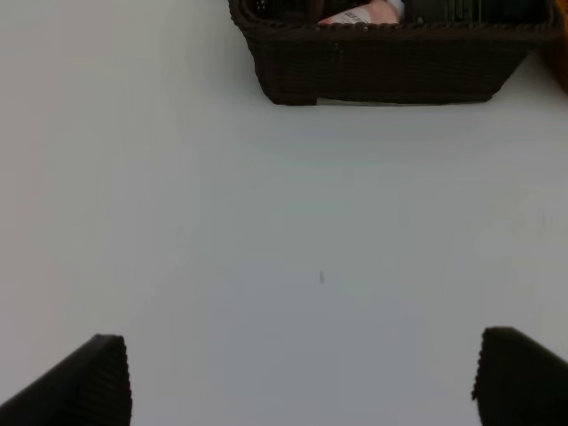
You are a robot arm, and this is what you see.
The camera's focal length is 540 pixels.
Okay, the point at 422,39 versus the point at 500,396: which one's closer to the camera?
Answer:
point at 500,396
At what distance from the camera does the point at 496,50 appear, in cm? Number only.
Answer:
47.0
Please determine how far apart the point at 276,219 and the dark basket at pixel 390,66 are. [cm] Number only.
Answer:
17.5
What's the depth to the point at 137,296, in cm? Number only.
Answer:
40.2
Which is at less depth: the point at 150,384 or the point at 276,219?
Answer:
point at 150,384
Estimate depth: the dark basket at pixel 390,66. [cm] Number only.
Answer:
48.5
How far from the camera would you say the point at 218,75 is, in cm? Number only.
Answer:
54.9
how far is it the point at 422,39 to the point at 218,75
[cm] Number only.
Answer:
20.5
